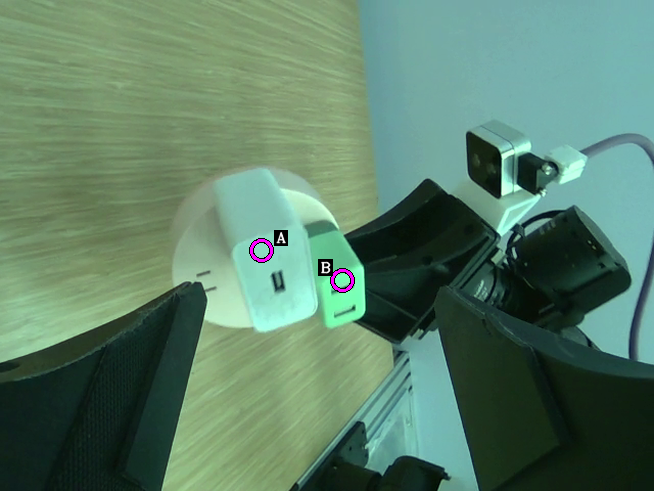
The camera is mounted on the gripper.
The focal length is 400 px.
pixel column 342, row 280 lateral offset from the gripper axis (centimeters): right: 1
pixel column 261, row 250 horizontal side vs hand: left
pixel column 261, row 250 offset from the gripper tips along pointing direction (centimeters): 2
